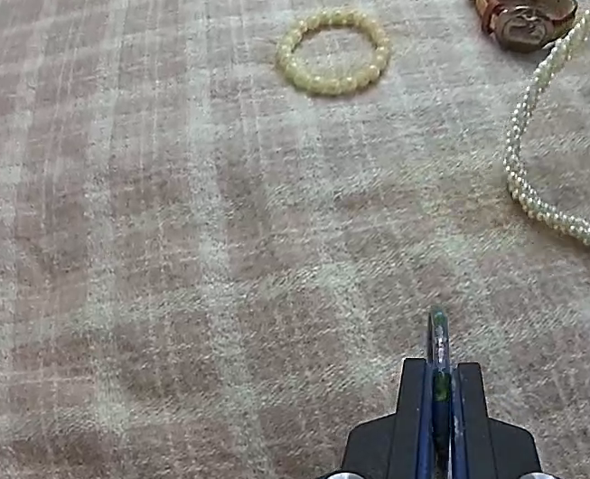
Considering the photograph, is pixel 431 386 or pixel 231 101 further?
pixel 231 101

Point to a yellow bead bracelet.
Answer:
[333,51]

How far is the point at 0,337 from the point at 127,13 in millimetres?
194

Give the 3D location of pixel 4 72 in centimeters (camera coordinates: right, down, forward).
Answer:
(-17.4, -9.2, 28.2)

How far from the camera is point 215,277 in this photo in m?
0.214

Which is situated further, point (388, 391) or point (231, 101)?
point (231, 101)

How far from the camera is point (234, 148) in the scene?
0.245 metres

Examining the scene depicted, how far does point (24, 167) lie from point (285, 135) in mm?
128

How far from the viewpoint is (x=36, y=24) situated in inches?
11.93

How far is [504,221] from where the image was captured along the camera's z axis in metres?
0.219

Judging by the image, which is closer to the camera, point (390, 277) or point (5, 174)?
point (390, 277)

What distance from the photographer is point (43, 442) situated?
0.184m

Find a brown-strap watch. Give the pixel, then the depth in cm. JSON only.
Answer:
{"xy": [523, 10], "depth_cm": 26.1}

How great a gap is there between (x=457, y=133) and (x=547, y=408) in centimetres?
12.9

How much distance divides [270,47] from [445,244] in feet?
0.465

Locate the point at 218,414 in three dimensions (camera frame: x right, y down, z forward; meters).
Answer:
(-0.029, 0.060, 0.189)

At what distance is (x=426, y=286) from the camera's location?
207 millimetres

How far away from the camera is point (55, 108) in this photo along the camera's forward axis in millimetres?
265

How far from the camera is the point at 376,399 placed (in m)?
0.189
